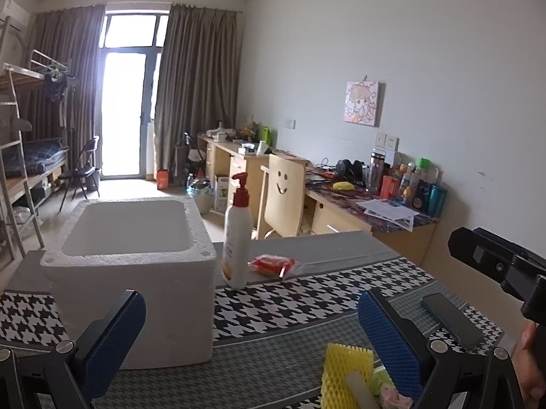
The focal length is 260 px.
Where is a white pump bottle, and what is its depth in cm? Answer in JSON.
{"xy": [238, 235], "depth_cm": 40.6}
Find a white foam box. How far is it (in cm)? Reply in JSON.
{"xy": [132, 269], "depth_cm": 20.1}
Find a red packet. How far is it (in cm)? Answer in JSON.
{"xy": [272, 265], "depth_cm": 48.4}
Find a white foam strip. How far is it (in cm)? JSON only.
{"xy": [369, 402], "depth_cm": 21.2}
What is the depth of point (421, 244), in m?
1.033
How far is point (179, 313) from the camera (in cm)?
23.8
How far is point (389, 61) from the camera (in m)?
1.189
